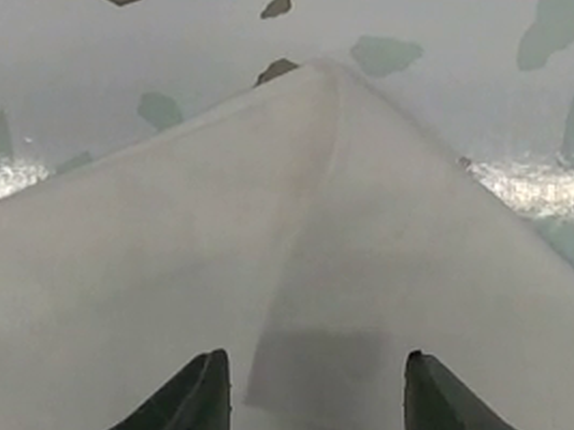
- depth reading for the surface at (x=102, y=256) (mm): 173
- the surface at (x=463, y=334) to the surface at (x=220, y=11) straight line (mm): 82
- the surface at (x=474, y=35) observed depth (mm): 171
- depth at the surface at (x=52, y=357) (mm): 173
- the surface at (x=463, y=334) depth (mm): 173
- distance from camera to the surface at (x=345, y=403) (mm): 174
- the surface at (x=484, y=254) z distance from camera (mm): 173
- sensor-to-surface at (x=220, y=11) distance (mm): 171
